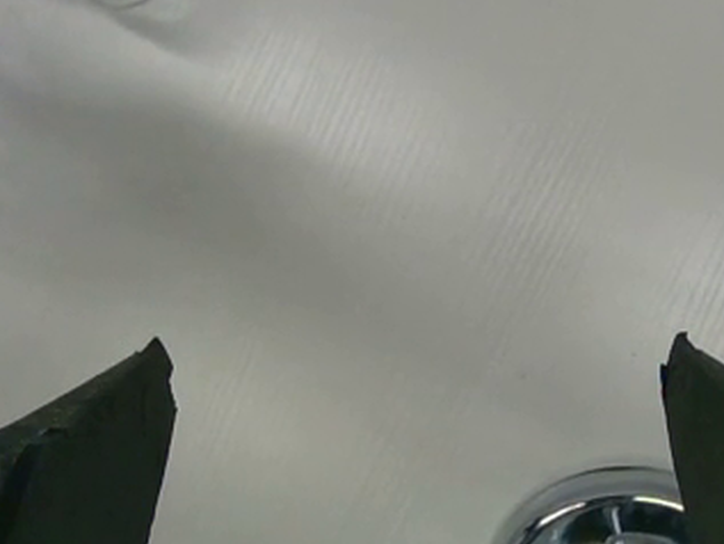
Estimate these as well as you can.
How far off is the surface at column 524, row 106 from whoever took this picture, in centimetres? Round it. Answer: about 44 centimetres
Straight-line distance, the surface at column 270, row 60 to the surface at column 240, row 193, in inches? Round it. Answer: about 3 inches
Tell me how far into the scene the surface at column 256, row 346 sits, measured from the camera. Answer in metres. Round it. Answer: about 0.48 metres
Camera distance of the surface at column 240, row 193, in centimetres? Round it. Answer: about 48 centimetres
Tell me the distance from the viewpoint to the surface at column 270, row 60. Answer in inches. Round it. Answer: about 19 inches
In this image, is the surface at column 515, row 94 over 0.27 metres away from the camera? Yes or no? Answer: yes
